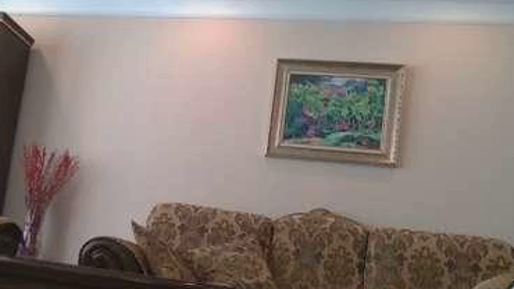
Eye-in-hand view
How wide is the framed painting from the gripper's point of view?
approximately 2.6 ft
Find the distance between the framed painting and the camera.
approximately 11.5 ft
